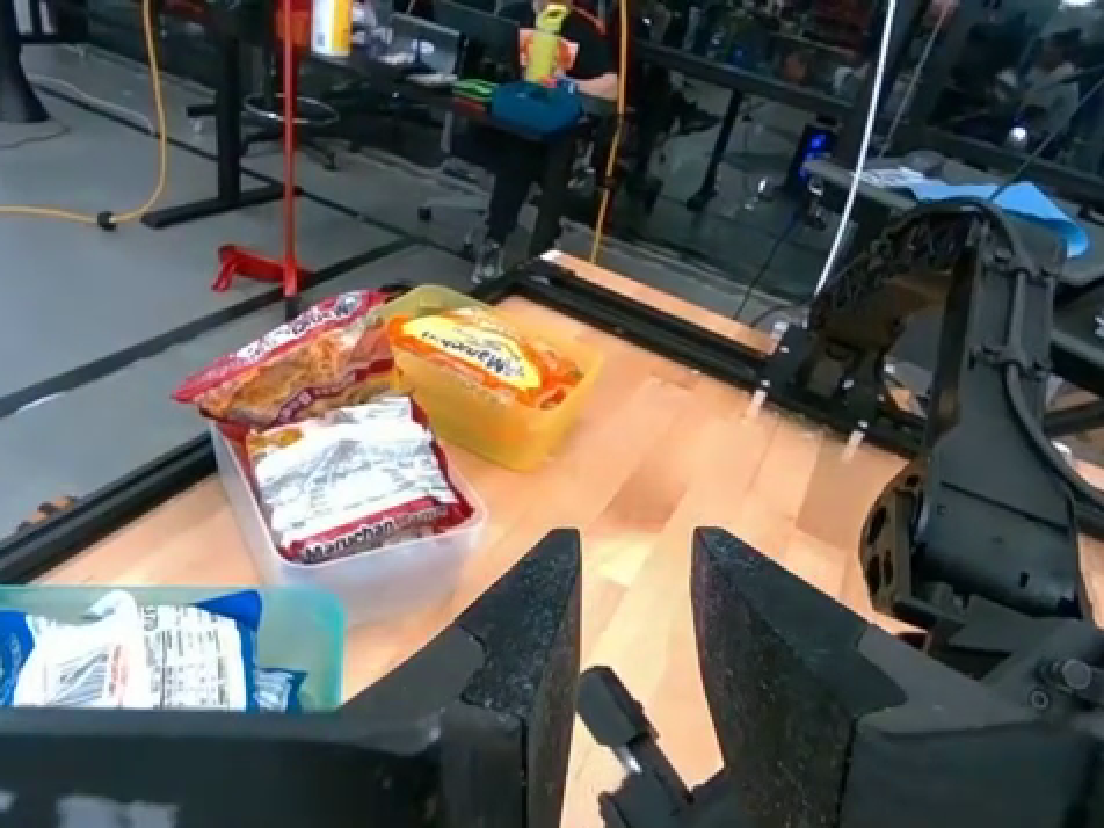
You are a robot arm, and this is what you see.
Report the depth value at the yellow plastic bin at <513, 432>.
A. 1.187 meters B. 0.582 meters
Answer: B.
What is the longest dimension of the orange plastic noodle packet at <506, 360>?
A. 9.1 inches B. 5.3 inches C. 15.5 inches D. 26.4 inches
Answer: B.
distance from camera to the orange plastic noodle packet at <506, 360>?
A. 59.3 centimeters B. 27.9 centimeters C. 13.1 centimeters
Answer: A.
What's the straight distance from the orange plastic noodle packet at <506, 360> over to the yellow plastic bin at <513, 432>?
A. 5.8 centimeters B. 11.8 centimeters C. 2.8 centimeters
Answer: A.
